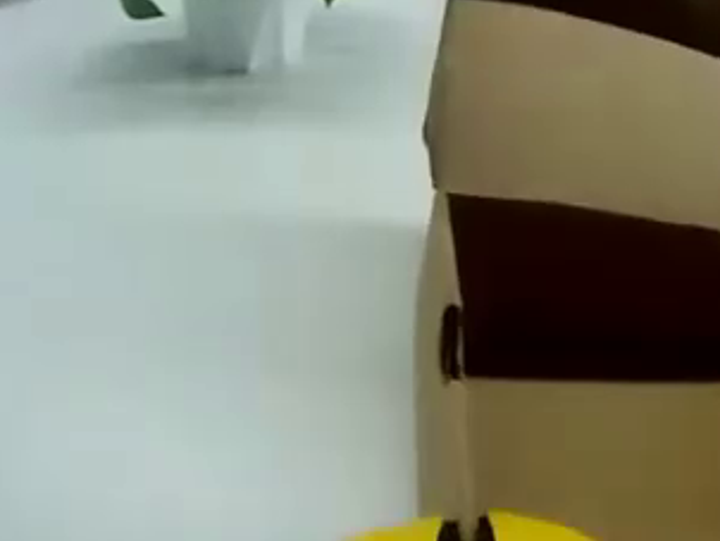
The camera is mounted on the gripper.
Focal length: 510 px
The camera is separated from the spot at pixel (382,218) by 12.9 inches.
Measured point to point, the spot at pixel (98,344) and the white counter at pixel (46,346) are 1.4 inches apart.
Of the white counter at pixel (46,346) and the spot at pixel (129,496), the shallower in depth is the spot at pixel (129,496).
